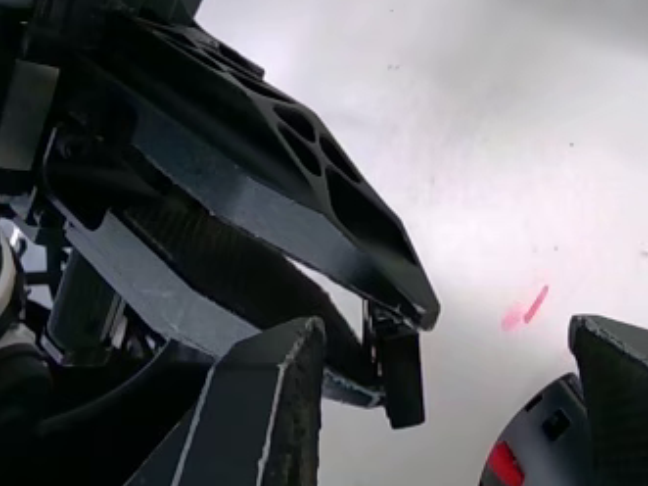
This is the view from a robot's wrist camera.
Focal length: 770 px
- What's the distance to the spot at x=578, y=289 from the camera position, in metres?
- Roughly 0.235 metres.
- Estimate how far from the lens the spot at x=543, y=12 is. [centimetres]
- Looks like 29.0 centimetres.
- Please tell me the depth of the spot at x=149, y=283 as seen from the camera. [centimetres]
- Depth: 13.0 centimetres.
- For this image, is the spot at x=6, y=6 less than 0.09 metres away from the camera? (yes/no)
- no
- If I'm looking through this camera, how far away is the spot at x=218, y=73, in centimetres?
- The depth is 12.5 centimetres.
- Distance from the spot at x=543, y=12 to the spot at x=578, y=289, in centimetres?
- Around 11.5 centimetres.
